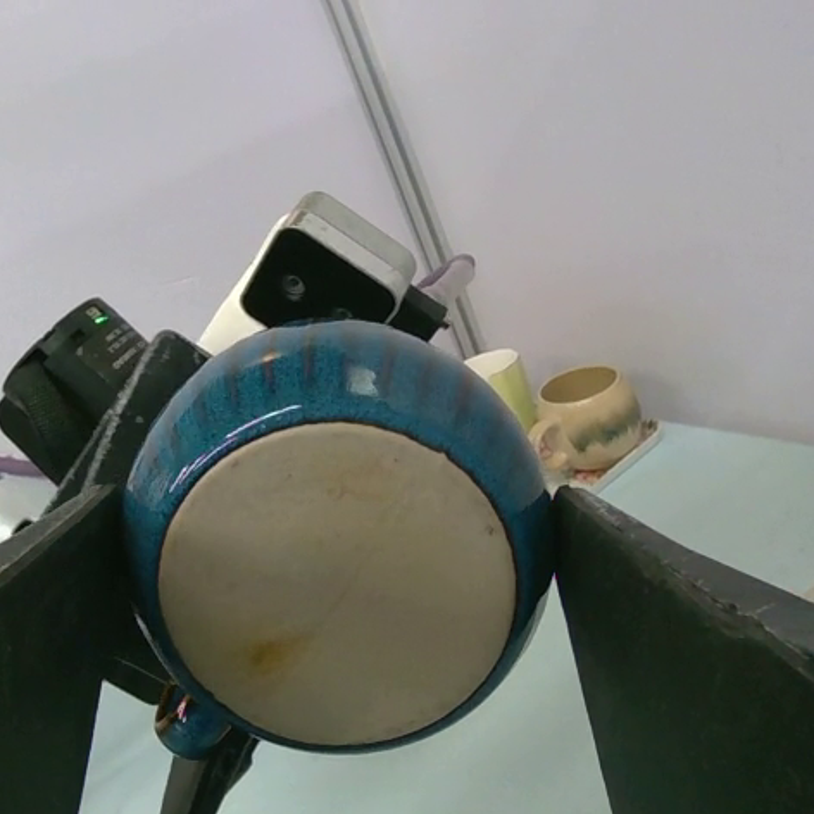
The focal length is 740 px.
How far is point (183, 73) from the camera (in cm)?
84.6
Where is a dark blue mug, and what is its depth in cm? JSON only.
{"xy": [340, 544], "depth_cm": 12.1}
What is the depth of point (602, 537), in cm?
11.9
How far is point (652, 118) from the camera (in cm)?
64.1
